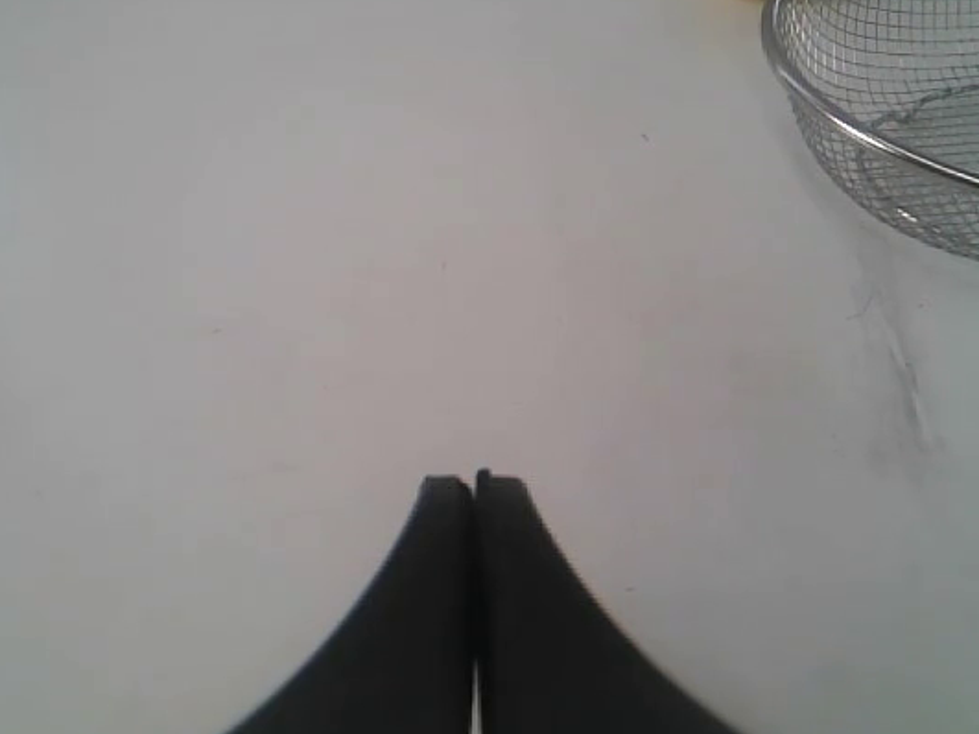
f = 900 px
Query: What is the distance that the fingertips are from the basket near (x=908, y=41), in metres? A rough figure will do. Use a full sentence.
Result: Measured from the fingertips, the basket near (x=908, y=41) is 0.36 metres away.
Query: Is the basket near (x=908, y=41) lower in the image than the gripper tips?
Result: No.
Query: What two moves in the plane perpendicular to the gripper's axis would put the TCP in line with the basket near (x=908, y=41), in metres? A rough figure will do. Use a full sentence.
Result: Move the gripper 0.19 metres to the right and 0.04 metres up.
